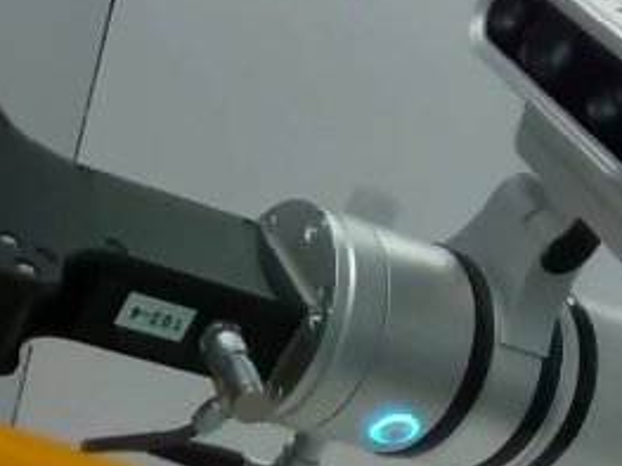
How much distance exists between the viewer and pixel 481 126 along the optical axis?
851 mm

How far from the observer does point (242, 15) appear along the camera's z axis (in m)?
0.887

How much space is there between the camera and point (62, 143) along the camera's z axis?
0.883 metres

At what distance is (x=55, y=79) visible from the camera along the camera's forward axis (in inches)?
33.76

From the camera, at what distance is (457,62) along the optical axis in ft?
2.812

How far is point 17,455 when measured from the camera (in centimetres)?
58.0

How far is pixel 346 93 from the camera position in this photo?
2.854ft

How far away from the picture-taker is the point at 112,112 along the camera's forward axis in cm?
90.0

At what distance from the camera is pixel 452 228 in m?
0.851
